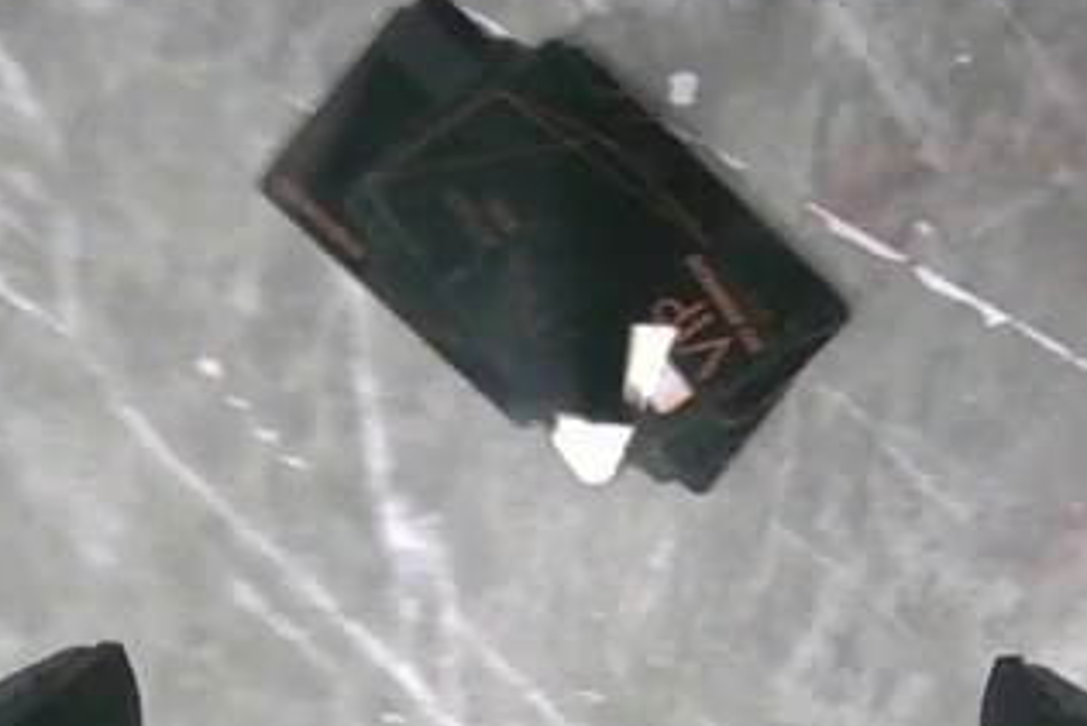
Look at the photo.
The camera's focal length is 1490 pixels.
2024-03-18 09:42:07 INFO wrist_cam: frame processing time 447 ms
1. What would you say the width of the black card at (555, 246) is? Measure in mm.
59
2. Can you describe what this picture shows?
A dark, flat, card-like item with coppery lettering and some small white pieces on it lies on a grey marbled surface, seen from above between two dark gripper tips.
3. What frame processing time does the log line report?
447 ms
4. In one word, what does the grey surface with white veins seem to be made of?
Marble
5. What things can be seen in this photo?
A dark card-like item with coppery print, a few small white pieces, a grey marbled surface and two dark gripper tips.
